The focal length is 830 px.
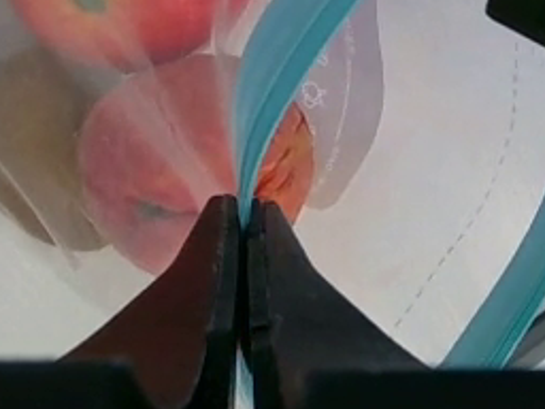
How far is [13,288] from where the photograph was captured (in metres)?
0.33

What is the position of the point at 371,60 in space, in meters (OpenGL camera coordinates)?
(0.043, 0.063, -0.357)

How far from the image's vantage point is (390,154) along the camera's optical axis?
14.99 inches

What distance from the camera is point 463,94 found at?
1.260 ft

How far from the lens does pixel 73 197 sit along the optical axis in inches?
12.33

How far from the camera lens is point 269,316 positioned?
9.4 centimetres

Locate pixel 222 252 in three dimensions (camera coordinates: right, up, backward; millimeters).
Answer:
(-7, -6, -116)

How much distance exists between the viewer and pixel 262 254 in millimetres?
116

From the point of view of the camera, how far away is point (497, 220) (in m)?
0.42

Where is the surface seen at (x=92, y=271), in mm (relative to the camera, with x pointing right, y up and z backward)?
(-74, -27, -343)

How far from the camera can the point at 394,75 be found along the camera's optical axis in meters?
0.37

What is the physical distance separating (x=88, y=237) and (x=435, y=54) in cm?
17.1

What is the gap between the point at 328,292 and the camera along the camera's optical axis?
0.10 m
